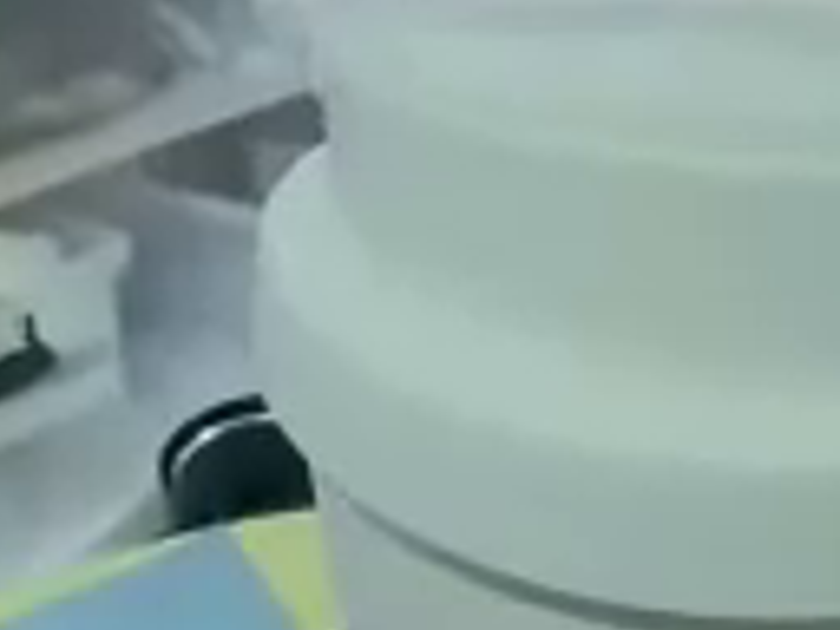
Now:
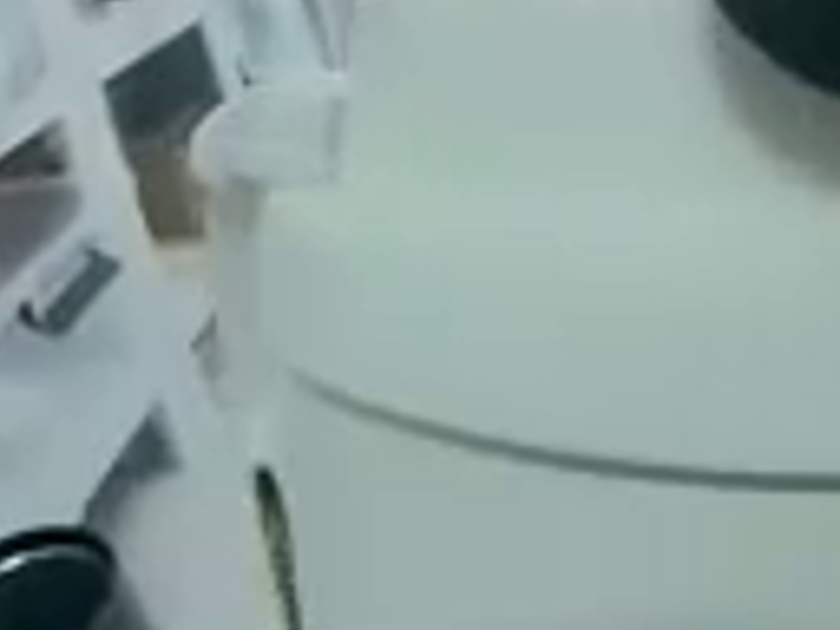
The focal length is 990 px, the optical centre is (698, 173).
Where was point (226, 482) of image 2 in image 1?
hidden
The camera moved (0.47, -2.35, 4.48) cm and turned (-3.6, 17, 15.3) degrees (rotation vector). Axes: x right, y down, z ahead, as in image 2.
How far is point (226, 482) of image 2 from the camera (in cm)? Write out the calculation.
Same point in image 1: hidden, so can't triangulate
Estimated depth ≈ 130.2 cm
